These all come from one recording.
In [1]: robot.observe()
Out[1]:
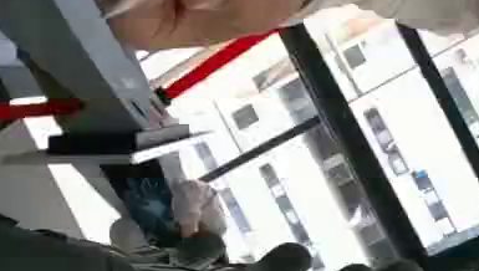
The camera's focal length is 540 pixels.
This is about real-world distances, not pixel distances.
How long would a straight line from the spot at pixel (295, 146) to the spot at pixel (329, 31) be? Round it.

around 80 cm

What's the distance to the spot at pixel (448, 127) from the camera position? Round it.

around 318 cm

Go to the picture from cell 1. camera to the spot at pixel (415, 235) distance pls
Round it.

around 329 cm

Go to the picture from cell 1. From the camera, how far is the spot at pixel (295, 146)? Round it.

around 365 cm

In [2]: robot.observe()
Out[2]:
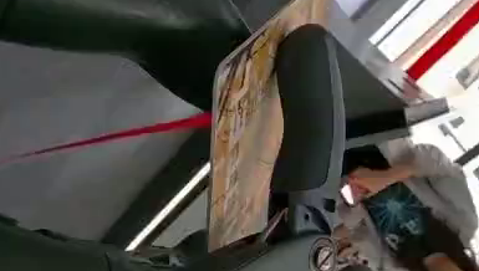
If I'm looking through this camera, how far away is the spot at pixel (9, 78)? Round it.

around 209 cm

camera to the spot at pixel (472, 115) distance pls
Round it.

around 340 cm

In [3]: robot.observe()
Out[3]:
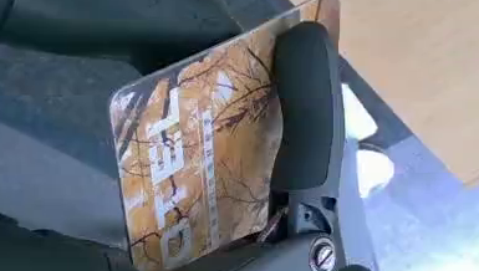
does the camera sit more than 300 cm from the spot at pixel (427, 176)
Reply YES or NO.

NO

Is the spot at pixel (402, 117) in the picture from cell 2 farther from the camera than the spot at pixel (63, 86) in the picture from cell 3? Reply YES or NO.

NO

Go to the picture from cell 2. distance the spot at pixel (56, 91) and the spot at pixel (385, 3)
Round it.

around 220 cm

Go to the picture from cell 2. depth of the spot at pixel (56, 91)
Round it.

around 236 cm

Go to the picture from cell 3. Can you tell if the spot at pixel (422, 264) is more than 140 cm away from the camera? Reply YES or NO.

YES

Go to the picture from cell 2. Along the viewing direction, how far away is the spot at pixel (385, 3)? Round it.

around 352 cm

